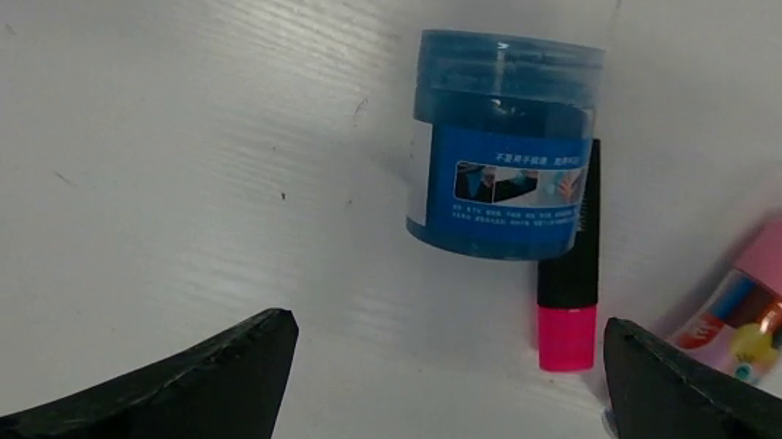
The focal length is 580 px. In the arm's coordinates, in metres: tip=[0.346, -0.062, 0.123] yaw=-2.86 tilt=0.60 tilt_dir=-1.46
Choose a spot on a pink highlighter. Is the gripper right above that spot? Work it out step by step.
Pink highlighter: pixel (567, 280)
Where the gripper would land: (429, 230)
Error right in the image ≈ 0.059 m
Error up in the image ≈ -0.020 m
Image right, in the arm's axes = (cos(yaw), sin(yaw)) = (cos(-2.86), sin(-2.86)) = (-0.961, -0.278)
Image up, in the arm's axes = (-sin(yaw), cos(yaw)) = (0.278, -0.961)
Move = error right × image right + error up × image up = 0.059 × (-0.961, -0.278) + (-0.020) × (0.278, -0.961) = (-0.062, 0.003) m
New position = tip + move = (0.346, -0.062) + (-0.062, 0.003) = (0.284, -0.059) m
Distance to move = √((-0.062)² + 0.003²) = 0.062 m
Lined up (within 0.02 m)? 0.062 ≥ 0.02, so no
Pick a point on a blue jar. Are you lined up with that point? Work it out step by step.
Blue jar: pixel (505, 103)
Where the gripper would land: (429, 230)
Error right in the image ≈ 0.022 m
Error up in the image ≈ 0.055 m
Image right, in the arm's axes = (cos(yaw), sin(yaw)) = (cos(-2.86), sin(-2.86)) = (-0.961, -0.278)
Image up, in the arm's axes = (-sin(yaw), cos(yaw)) = (0.278, -0.961)
Move = error right × image right + error up × image up = 0.022 × (-0.961, -0.278) + 0.055 × (0.278, -0.961) = (-0.006, -0.059) m
New position = tip + move = (0.346, -0.062) + (-0.006, -0.059) = (0.340, -0.121) m
Distance to move = √((-0.006)² + (-0.059)²) = 0.059 m
Lined up (within 0.02 m)? 0.059 ≥ 0.02, so no
